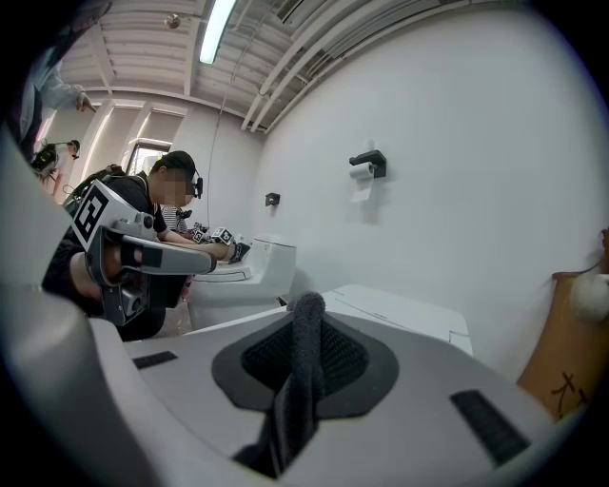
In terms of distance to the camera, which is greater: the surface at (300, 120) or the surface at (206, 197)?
the surface at (206, 197)
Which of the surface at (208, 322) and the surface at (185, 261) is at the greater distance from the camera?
the surface at (208, 322)
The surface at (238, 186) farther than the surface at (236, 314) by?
~145.9cm
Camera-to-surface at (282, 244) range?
~82.8cm
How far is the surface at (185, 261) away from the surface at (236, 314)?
~80.8cm
